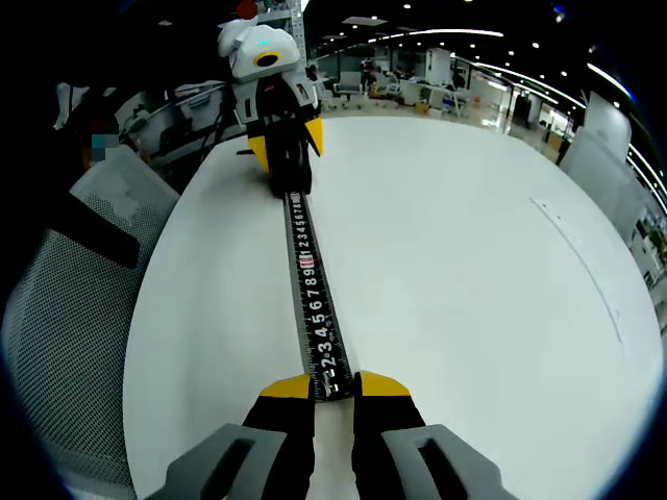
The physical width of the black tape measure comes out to three centimetres.
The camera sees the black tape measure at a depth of thirteen centimetres.
